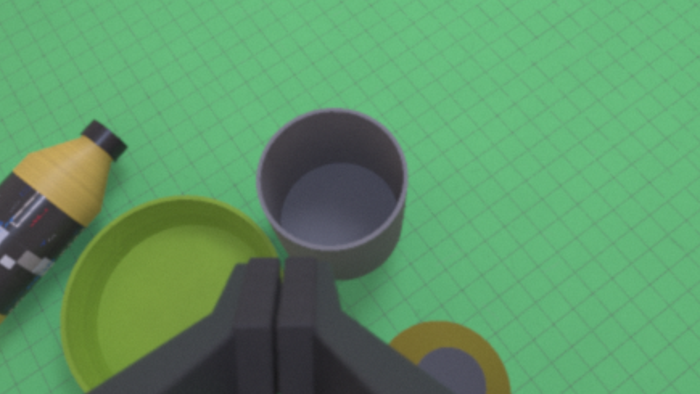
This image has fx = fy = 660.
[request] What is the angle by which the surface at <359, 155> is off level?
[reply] 89 deg
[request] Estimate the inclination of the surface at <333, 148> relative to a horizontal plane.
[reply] 89 deg
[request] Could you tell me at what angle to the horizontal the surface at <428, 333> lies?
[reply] 55 deg
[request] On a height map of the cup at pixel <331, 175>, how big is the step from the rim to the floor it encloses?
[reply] 7.9 cm
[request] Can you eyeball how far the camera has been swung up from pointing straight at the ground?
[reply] 19 deg
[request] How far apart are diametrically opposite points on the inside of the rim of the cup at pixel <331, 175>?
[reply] 8.2 cm
